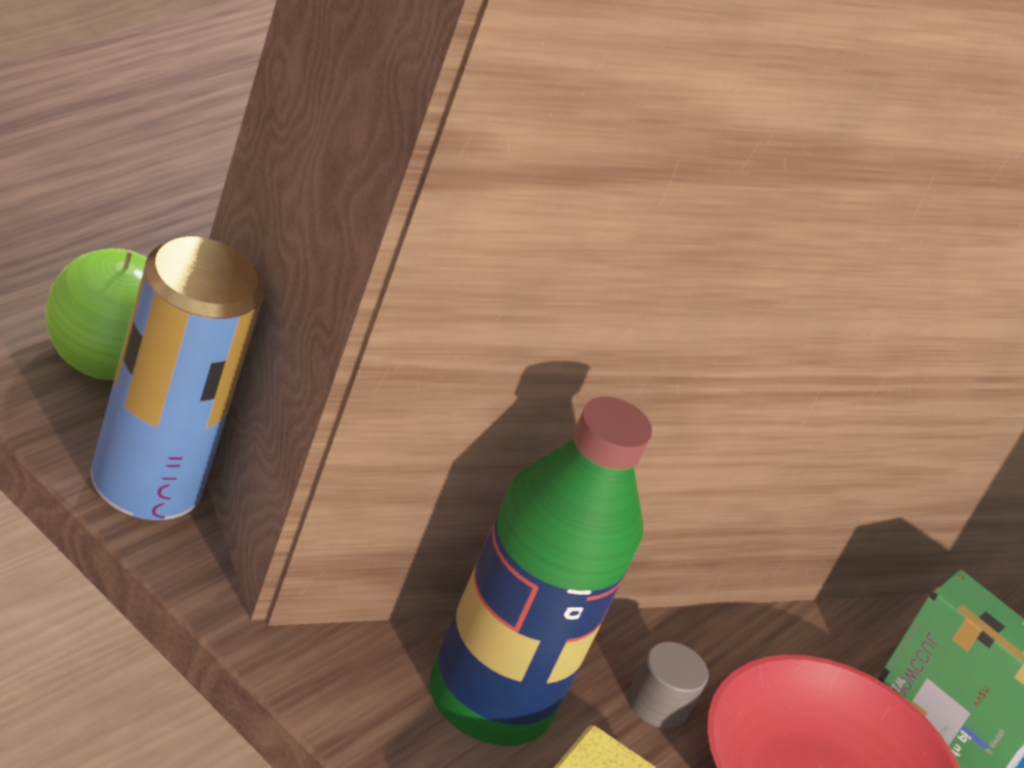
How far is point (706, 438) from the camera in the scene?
100.6 cm

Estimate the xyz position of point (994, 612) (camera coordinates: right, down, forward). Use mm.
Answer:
(227, 107, 1033)

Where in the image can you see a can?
(176,377)

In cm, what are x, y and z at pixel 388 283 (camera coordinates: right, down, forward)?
(-4.9, -4.0, 87.2)

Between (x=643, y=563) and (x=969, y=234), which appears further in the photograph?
(x=643, y=563)

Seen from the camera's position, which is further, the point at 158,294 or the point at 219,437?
the point at 219,437

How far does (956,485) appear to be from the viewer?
109.8 cm

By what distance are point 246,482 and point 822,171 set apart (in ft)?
0.976

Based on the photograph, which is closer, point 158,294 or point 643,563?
point 158,294

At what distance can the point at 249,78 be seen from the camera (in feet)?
4.348

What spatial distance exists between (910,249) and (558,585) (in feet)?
0.704

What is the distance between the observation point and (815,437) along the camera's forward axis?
1033 mm

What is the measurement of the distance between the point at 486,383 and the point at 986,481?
1.007 ft

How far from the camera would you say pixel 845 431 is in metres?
1.037

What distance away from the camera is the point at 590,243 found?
89.4cm

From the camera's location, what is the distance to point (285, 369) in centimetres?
95.7

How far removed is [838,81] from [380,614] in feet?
1.080

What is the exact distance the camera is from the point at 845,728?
1053 mm

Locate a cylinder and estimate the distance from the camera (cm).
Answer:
[668,685], 100.8 cm
